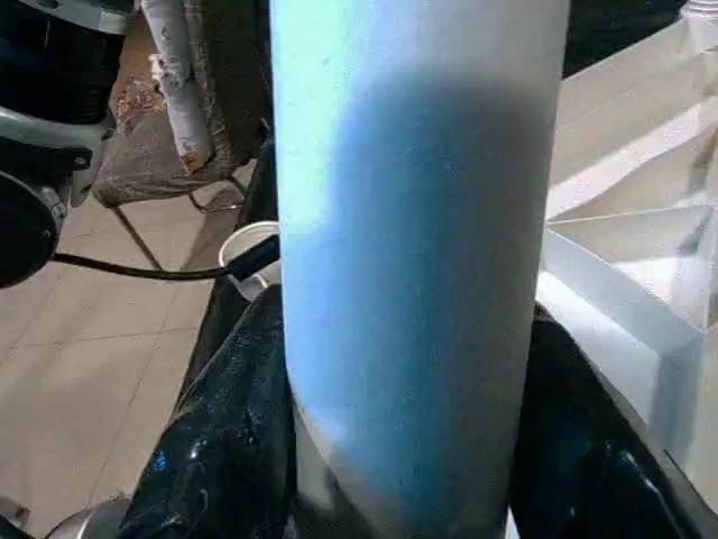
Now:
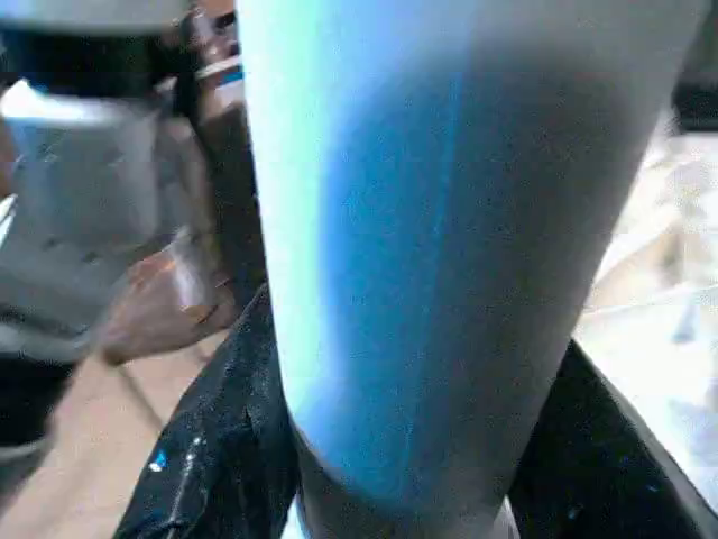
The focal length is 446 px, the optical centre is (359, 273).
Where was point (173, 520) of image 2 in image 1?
on the gripper
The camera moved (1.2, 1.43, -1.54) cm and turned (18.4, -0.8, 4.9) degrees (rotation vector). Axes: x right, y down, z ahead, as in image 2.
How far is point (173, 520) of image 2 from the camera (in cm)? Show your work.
Same point in image 1: it moves with the camera, so can't triangulate
Depth ≈ 5.1 cm
